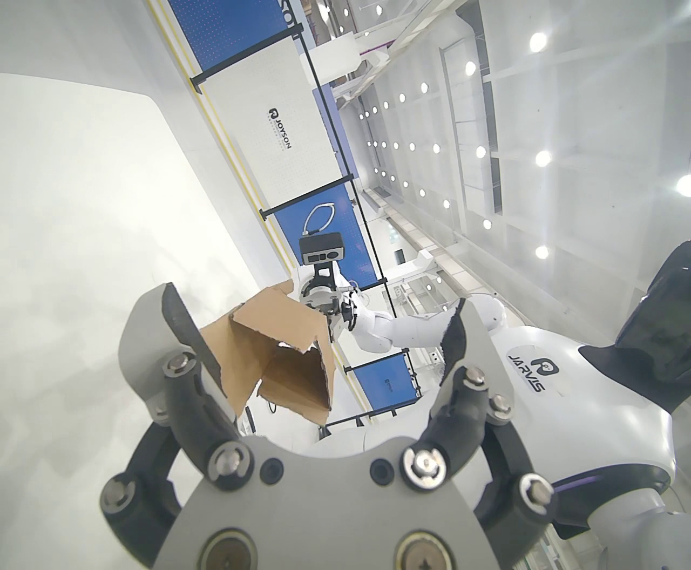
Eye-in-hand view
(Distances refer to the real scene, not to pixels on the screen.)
Q1. How far off is point <516, 199> from point <414, 380>?
A1. The distance is about 3.59 m.

Q2. At what distance from the camera does point <516, 199> appear?
A2. Somewhere near 4.36 m.

Q3. Estimate, in the real 3D scene, the distance from point <303, 157> to point <496, 99>.
A3. Close to 3.60 m.

Q4. What depth does the camera see point <303, 157> at?
A4. I'd estimate 2.80 m.

